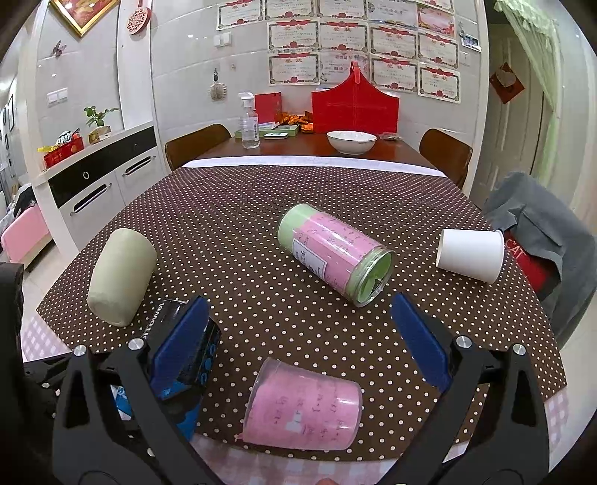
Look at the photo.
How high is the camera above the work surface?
about 208 mm
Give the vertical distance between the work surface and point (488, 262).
about 45 mm
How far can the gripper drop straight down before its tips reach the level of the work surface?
about 104 mm
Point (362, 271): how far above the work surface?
about 58 mm
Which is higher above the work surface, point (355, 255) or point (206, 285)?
point (355, 255)
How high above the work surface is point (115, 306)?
about 47 mm
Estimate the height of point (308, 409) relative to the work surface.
about 59 mm
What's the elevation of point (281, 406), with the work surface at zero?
about 61 mm
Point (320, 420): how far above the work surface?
about 57 mm
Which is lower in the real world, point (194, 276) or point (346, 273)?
point (194, 276)
